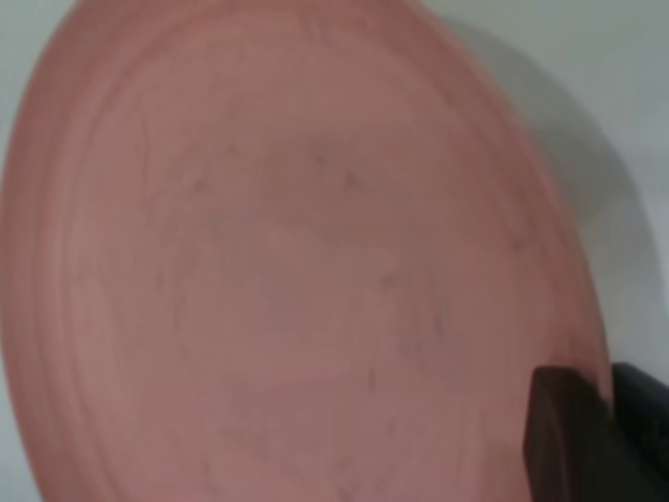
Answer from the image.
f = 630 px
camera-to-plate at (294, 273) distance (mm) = 170
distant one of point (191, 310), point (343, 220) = point (191, 310)
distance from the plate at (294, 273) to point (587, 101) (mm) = 91
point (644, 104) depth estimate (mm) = 165
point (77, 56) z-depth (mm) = 192
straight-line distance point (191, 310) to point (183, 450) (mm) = 44
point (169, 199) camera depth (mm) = 188
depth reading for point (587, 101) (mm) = 171
